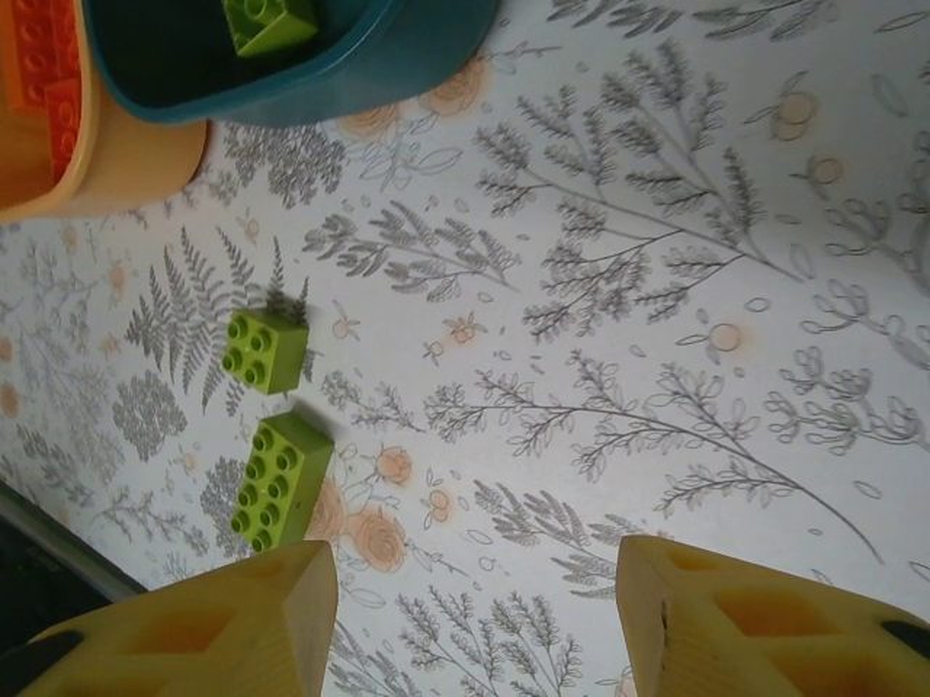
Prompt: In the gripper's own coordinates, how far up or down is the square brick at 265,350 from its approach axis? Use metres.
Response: 0.037 metres down

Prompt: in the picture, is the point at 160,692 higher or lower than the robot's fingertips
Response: lower

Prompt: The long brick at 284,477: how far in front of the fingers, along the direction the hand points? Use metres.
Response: 0.141 metres

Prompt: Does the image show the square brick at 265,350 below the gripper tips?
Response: no

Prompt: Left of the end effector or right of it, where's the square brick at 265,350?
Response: left

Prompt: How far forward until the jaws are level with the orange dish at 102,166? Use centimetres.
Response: 18.6 centimetres

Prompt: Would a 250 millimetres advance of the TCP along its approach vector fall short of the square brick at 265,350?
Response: no

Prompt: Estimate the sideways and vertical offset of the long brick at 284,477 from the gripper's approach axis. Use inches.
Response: 3.3 inches left; 3.6 inches down

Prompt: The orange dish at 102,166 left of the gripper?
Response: yes

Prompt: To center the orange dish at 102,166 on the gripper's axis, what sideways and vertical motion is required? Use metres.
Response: 0.159 metres left; 0.040 metres up

